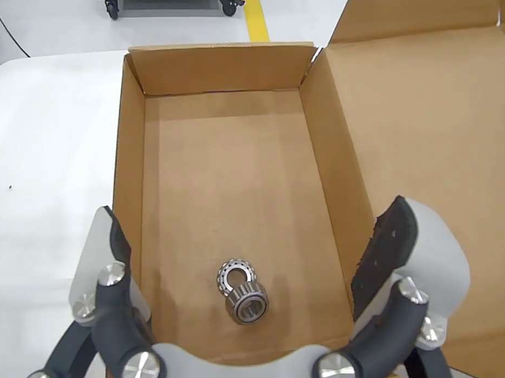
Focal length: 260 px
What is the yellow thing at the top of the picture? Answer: It is a yellow stripe on the floor.
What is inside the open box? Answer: Two metal roller bearings are inside the open box.
How far is the roller bearing near column 248, row 303 from where the picture was taken, in millimetres? Answer: The camera is 222 mm from the roller bearing near column 248, row 303.
I'm wondering whether the roller bearing near column 248, row 303 is less wide than 20 mm. Answer: No.
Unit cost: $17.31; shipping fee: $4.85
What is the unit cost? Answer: $17.31
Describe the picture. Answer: A two-fingered gripper is held over an open cardboard box with two metal roller bearings in it, on a white surface.
